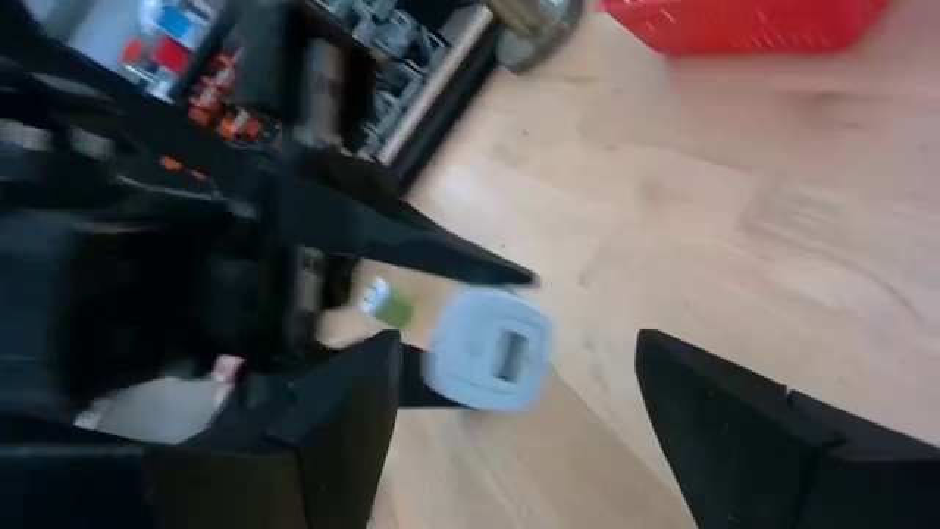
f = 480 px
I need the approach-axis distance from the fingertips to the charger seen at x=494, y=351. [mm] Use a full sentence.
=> Projected onto the approach axis, the distance from the fingertips to the charger seen at x=494, y=351 comes to 8 mm.
